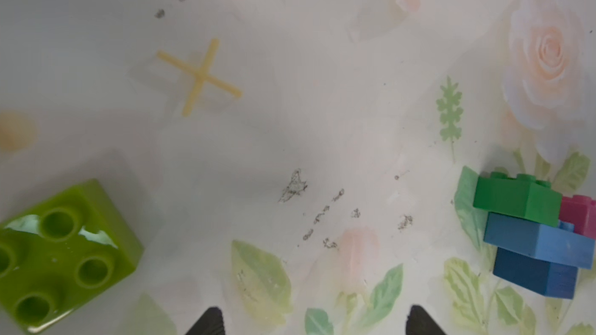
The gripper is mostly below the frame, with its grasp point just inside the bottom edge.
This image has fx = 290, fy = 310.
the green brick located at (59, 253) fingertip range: 8 cm
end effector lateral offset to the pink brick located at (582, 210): 17 cm right
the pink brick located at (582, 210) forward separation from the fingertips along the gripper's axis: 9 cm
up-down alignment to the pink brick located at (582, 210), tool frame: 2 cm down
